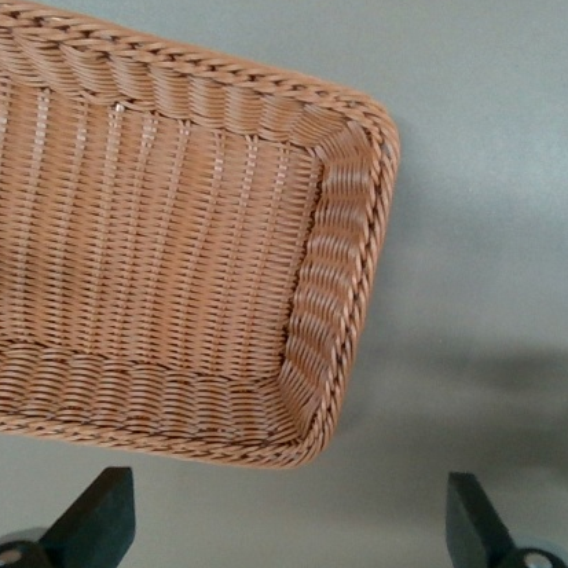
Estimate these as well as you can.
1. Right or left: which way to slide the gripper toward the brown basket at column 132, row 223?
left
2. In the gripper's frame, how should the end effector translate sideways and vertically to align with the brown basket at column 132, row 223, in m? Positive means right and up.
[-0.119, 0.096]
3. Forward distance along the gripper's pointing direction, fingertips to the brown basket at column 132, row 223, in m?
0.203
